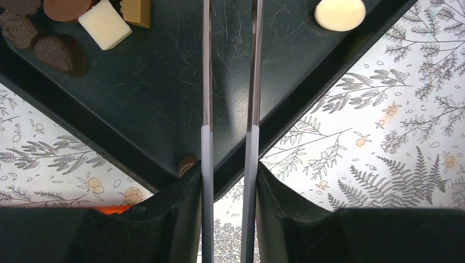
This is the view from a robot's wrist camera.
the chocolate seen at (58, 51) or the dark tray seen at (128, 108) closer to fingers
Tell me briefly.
Nearer: the dark tray
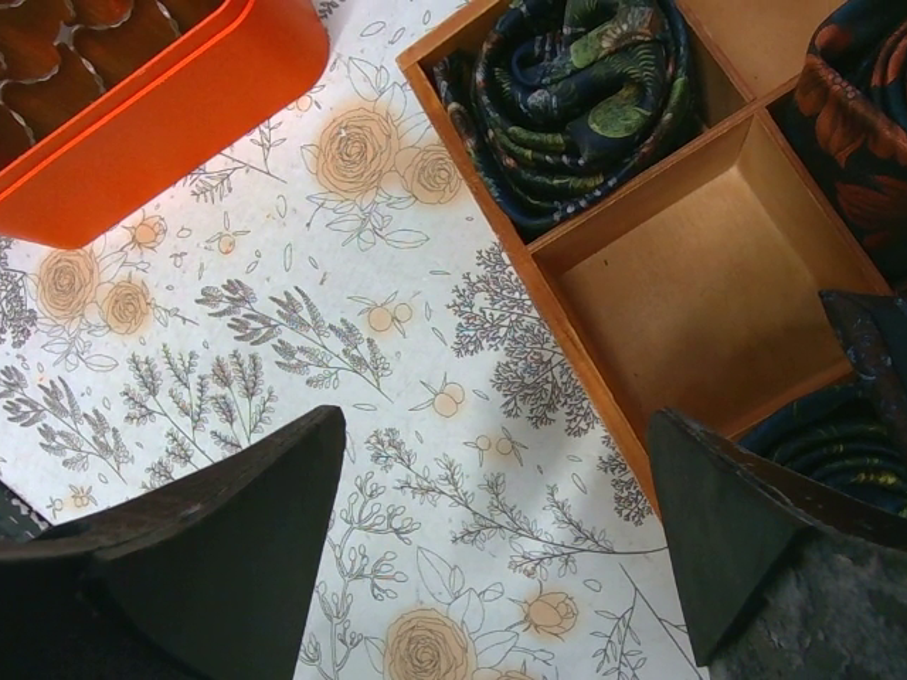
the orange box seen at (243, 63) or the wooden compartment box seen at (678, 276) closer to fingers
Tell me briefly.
Nearer: the wooden compartment box
